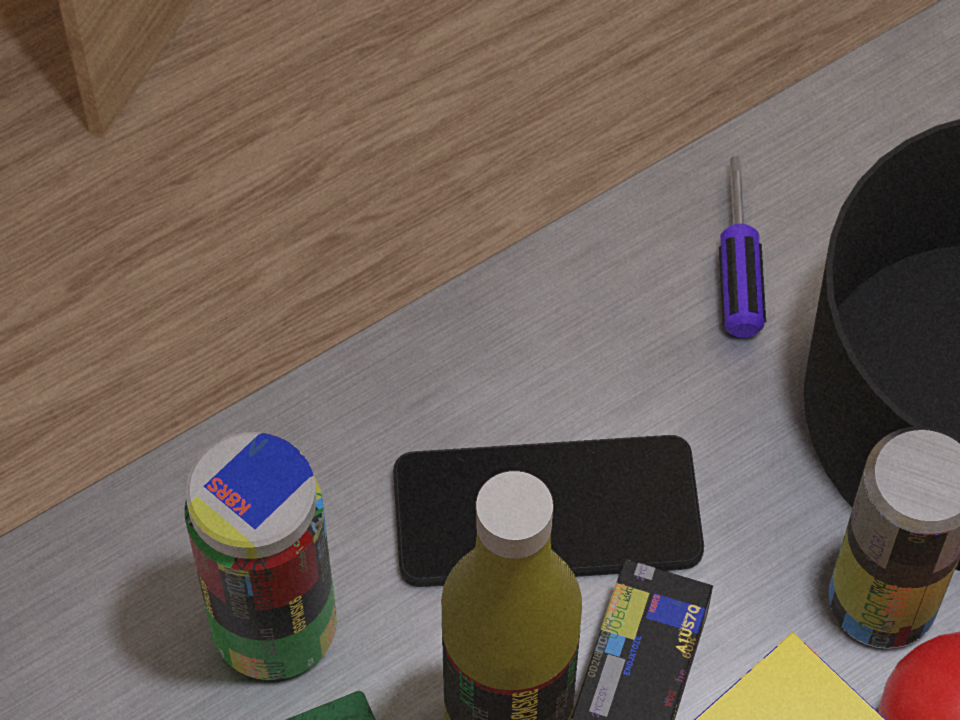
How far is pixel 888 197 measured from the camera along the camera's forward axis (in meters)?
1.21

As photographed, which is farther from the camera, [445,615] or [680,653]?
[680,653]

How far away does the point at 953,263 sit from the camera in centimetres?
127.8

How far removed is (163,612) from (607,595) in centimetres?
21.6

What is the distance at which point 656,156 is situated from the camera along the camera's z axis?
2062 millimetres

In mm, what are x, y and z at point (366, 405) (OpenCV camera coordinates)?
(-58, 23, 1240)

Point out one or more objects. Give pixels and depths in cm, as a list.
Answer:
- phone [587,489]: 120.7 cm
- jar [261,555]: 104.6 cm

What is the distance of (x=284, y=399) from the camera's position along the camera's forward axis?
124.2cm

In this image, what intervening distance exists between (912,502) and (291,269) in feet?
3.32

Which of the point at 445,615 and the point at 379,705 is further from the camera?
the point at 379,705

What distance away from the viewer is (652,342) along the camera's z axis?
1.26 meters

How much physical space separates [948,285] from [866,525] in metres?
0.23

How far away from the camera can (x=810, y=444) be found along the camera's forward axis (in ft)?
4.03

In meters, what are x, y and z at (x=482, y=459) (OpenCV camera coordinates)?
(0.001, 0.050, 1.215)

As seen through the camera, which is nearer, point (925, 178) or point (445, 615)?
point (445, 615)

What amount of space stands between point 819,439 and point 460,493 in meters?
0.18

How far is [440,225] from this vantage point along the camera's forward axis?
2027 mm

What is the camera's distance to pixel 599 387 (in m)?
1.25
